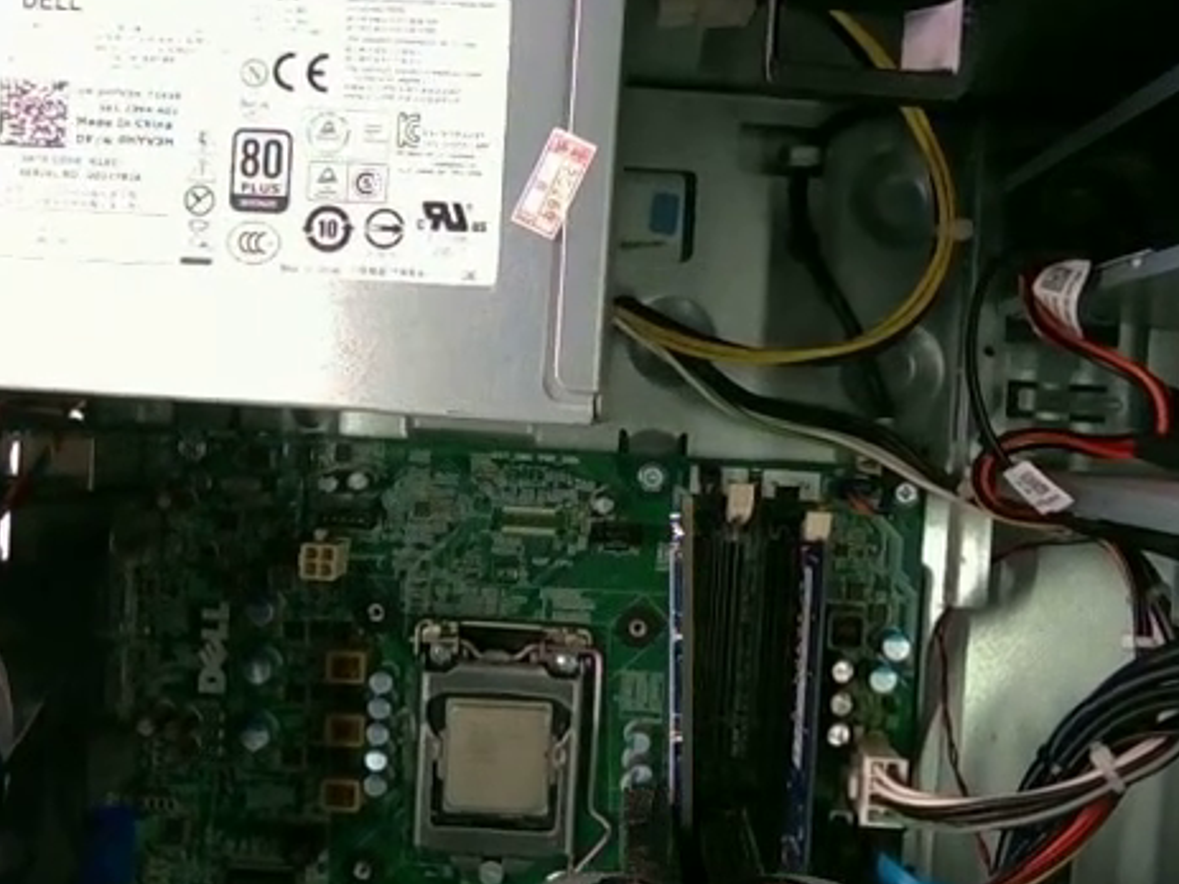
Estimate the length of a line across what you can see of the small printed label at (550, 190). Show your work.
Actual span ≈ 1.4 cm
Edge pixels: (533, 229), (575, 139)
Span in the image = √((575 - 533)² + (229 - 139)²) = 99 px
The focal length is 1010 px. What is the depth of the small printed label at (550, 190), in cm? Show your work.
Depth = focal length × actual span / span in the image = 1010 × 1.4 / 99 = 14.3 cm
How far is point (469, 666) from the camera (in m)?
0.283
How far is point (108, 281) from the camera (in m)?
0.146
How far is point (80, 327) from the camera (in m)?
0.146
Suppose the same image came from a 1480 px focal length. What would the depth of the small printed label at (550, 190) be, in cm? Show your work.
Depth = focal length × actual span / span in the image = 1480 × 1.4 / 99 = 20.9 cm
